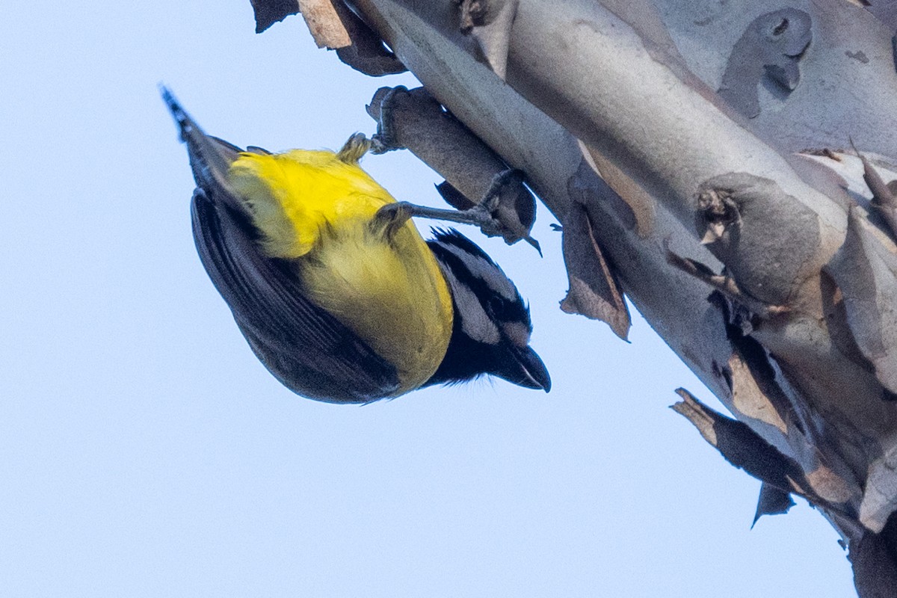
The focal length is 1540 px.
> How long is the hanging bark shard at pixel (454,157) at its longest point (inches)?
2.0 in
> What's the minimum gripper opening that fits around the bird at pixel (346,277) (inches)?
2.2 in
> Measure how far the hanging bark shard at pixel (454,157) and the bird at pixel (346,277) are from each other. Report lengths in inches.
2.1 in
